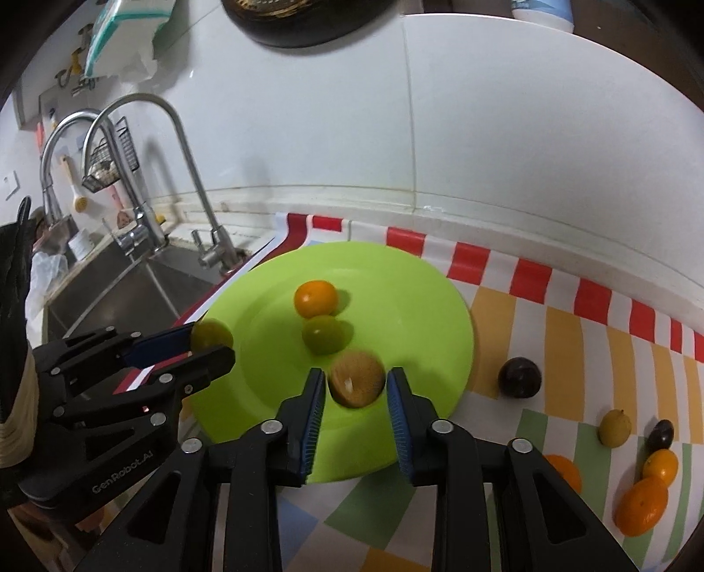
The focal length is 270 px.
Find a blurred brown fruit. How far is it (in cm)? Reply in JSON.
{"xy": [356, 381], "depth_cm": 10.5}
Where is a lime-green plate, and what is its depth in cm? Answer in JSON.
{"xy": [418, 299], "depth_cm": 20.9}
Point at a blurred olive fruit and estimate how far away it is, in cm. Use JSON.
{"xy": [210, 335], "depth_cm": 15.2}
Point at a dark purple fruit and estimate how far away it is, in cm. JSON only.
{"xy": [519, 377], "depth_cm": 14.0}
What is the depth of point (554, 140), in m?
0.148
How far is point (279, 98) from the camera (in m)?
0.231
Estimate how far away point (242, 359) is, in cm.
19.6
